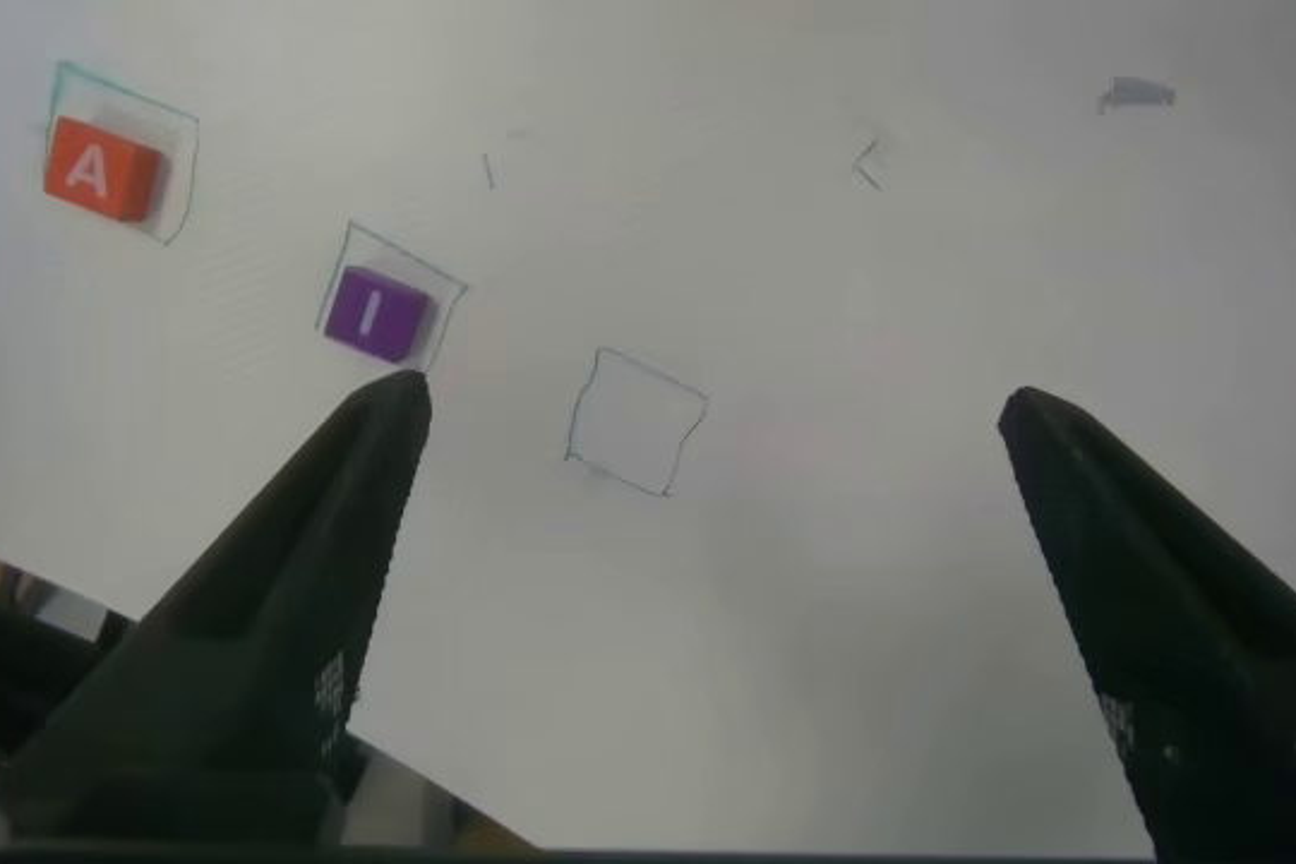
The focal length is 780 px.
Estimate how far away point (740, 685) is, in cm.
34.7
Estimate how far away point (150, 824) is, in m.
0.061
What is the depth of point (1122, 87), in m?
0.296
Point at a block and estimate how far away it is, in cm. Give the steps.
Pixel: (102, 166)
Opposite edges: (86, 208), (114, 134)
Apparent size = sqrt((114 - 86)**2 + (208 - 134)**2) = 79 px
Real size ~ 3.0 cm
Distance from the camera = focal length * real size / apparent size = 780 * 3.0 / 79 = 29.6 cm
